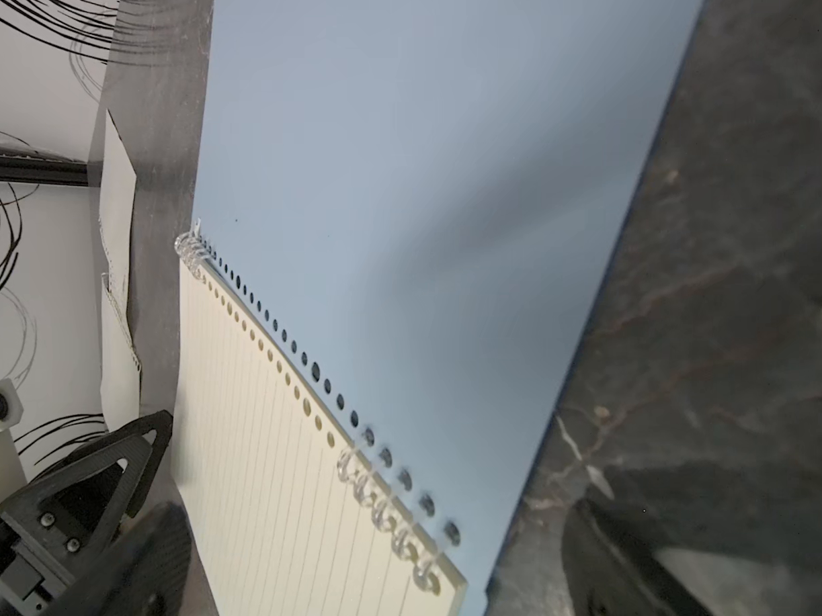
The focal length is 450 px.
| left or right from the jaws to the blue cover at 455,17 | right |
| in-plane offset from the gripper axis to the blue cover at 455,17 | 0.020 m right, 0.089 m up |
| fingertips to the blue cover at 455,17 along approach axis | 0.072 m |
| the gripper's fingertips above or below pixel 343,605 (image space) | above |
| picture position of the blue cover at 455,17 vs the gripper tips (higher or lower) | higher |
